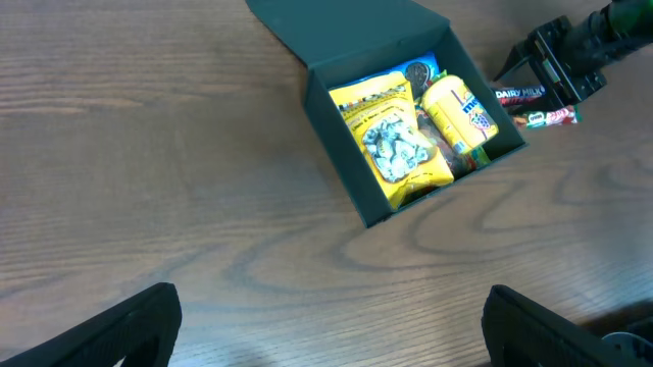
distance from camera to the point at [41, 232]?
33.5 centimeters
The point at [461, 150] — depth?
39.8 centimeters
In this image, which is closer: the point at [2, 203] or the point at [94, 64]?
the point at [2, 203]
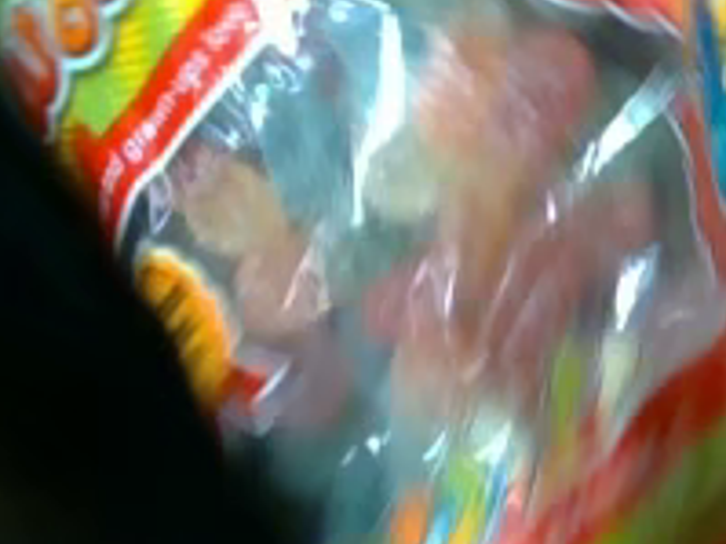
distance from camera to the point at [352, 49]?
14.7 centimeters
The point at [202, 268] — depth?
16.1 centimeters
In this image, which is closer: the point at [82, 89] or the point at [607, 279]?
the point at [607, 279]
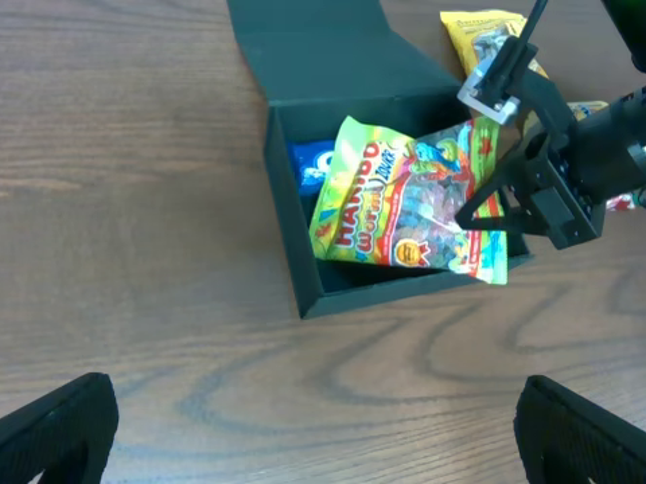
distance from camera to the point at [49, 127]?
42.2 centimeters
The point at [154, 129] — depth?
44.3 centimeters
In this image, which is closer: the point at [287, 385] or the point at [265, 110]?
the point at [287, 385]
